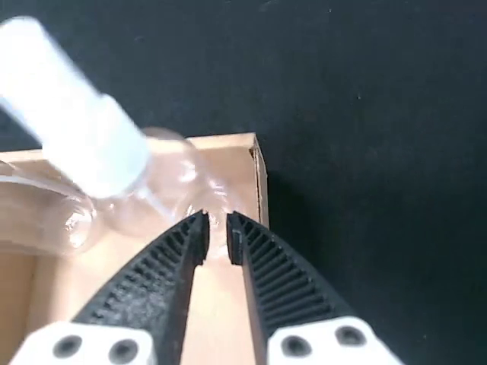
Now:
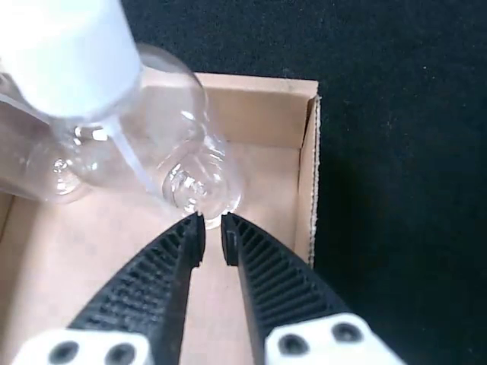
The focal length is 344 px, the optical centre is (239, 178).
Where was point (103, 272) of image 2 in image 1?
hidden
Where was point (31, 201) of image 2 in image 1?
[50, 257]
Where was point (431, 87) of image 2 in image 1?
[361, 120]
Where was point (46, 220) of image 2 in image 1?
[65, 271]
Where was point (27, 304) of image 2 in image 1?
hidden
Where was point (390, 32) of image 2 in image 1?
[324, 78]
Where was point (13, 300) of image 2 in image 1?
hidden
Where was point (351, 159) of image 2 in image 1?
[304, 187]
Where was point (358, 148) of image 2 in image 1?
[308, 178]
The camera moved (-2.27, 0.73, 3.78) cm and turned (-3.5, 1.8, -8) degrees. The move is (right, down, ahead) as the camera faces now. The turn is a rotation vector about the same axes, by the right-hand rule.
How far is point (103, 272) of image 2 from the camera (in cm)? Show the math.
Match in image 1: hidden, so can't triangulate
Depth: about 17.2 cm
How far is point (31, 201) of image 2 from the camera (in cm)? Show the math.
Match in image 1: (50, 257)
Lens distortion: small
Without the rotation = (50, 257) rotated by (3.5, -1.8, 8) degrees = (30, 209)
Disparity in y = 209 - 201 = 8 px, too small to triangulate
Depth: about 18.6 cm
